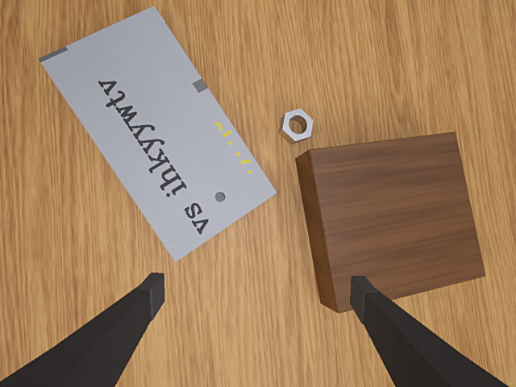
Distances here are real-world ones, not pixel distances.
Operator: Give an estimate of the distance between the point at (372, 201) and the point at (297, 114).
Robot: Approximately 7.2 cm
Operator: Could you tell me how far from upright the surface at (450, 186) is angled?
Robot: Approximately 90°
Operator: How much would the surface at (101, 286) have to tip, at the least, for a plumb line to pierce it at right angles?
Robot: Approximately 0°
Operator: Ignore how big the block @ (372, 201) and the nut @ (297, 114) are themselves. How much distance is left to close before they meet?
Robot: Approximately 0.9 cm
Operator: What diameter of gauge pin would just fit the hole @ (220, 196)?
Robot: Approximately 0.6 cm
